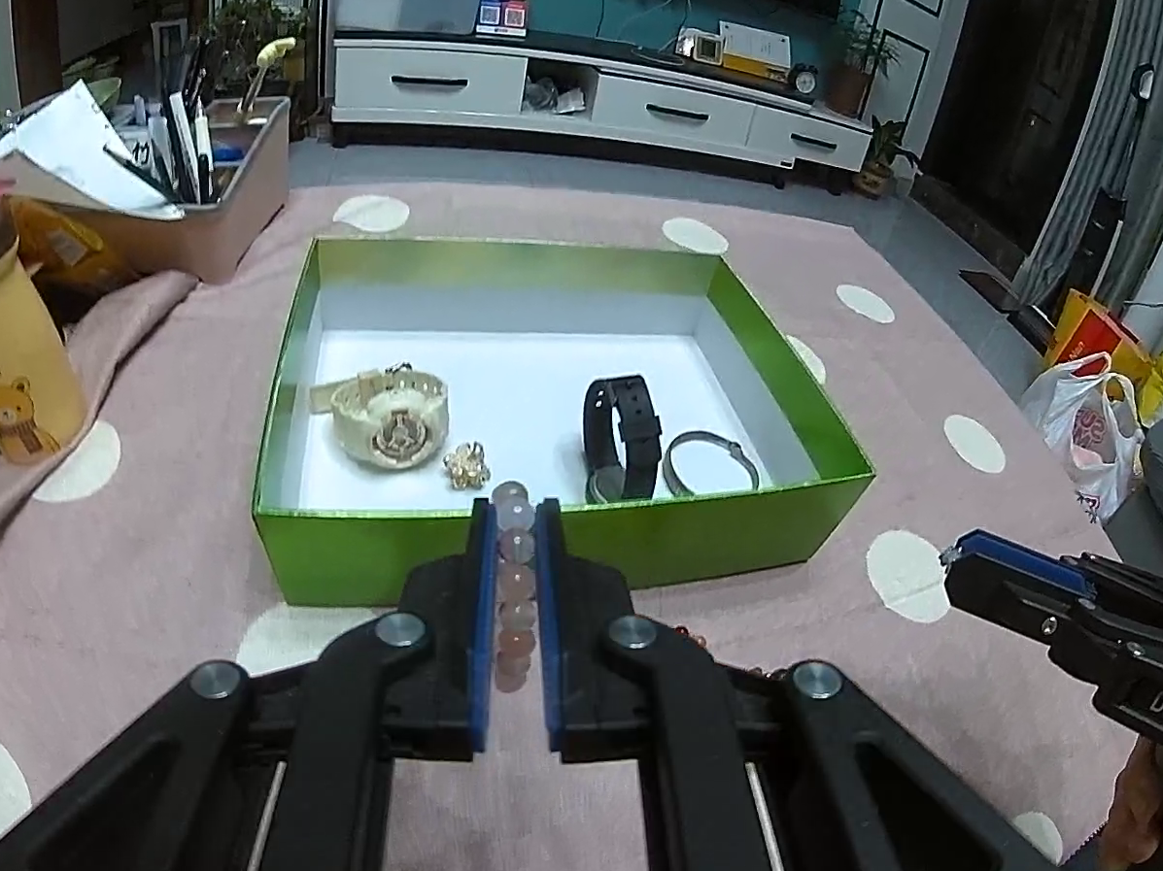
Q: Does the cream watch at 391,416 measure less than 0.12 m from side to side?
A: Yes.
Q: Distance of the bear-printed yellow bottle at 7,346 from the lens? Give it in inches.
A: About 9.0 in.
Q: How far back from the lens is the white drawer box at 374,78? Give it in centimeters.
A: Roughly 165.2 cm from the viewpoint.
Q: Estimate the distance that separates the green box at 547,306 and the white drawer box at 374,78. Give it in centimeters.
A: I get 157.0 cm.
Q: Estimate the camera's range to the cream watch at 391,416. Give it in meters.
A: Roughly 0.288 m.
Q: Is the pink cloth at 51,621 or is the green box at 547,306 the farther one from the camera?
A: My answer is the green box.
